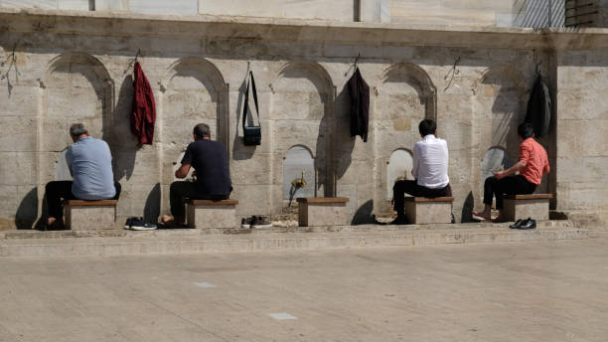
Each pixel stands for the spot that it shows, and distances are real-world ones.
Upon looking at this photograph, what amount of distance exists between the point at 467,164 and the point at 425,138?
2.51 m

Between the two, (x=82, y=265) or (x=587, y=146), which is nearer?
(x=82, y=265)

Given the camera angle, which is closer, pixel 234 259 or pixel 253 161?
pixel 234 259

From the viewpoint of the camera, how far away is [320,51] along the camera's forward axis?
1683 cm

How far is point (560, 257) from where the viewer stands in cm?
1238

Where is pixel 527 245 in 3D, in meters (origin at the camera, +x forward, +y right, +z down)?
(13.96, 3.12, 1.04)

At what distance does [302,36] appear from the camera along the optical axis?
1658 centimetres

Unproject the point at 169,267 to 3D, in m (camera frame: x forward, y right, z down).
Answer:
(11.00, -1.49, 1.07)

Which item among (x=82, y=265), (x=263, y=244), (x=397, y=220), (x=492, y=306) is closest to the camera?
(x=492, y=306)

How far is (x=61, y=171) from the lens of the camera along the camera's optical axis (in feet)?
51.3

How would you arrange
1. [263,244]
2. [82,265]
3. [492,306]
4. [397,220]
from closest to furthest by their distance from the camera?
[492,306], [82,265], [263,244], [397,220]

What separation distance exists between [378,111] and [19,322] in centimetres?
1048

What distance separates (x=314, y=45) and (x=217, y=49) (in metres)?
1.68

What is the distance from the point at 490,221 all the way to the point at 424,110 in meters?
2.55

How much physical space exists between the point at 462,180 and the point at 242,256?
6577mm

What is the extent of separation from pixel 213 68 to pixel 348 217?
346 cm

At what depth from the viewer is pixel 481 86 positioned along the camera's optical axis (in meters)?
17.8

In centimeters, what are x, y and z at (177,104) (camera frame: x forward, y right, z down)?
(1622, -206, -107)

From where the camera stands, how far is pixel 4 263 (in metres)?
11.2

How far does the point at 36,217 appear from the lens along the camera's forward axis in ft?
50.3

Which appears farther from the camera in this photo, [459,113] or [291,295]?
[459,113]

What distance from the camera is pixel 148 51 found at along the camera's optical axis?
52.1 ft

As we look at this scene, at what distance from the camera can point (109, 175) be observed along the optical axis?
13930mm
